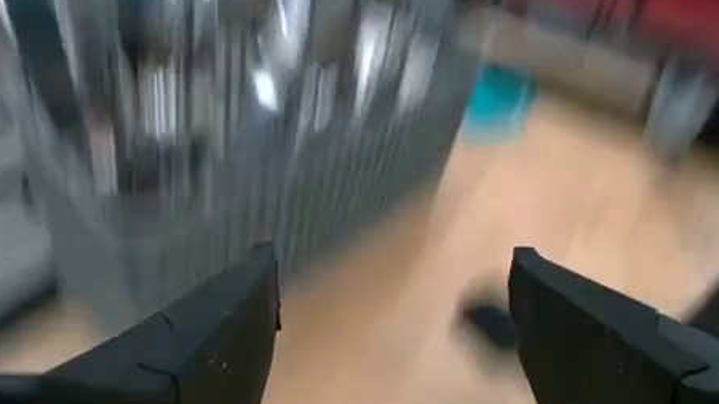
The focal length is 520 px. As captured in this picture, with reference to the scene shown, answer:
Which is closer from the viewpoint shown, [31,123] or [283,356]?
[31,123]

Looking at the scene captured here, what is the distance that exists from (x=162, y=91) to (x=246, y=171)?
5.4cm

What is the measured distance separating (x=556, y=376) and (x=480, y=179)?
0.382 meters

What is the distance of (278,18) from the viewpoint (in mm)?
300

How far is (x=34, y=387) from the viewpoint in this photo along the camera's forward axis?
0.114ft

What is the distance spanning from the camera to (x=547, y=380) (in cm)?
9.0

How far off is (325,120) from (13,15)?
0.457 ft

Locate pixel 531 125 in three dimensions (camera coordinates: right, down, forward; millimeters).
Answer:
(180, -81, 542)

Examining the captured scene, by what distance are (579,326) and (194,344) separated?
56 millimetres

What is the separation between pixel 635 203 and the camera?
46.9 centimetres

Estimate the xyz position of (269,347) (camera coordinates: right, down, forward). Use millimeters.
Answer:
(-17, 28, 99)

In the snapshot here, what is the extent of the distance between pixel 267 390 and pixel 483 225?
0.214 meters

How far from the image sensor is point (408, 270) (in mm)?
365

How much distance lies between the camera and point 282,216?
0.289 metres

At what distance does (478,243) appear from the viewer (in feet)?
1.307

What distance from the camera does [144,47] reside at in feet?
0.749

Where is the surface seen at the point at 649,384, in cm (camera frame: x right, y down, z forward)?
(3.6, 2.3, 6.5)

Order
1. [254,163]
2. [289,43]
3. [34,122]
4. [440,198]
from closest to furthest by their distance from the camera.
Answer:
[34,122], [254,163], [289,43], [440,198]

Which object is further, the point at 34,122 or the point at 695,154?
the point at 695,154

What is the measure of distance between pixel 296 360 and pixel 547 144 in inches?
13.68

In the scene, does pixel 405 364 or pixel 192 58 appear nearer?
pixel 192 58

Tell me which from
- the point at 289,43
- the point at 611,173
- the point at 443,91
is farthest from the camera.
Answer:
the point at 611,173

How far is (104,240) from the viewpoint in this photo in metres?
0.212
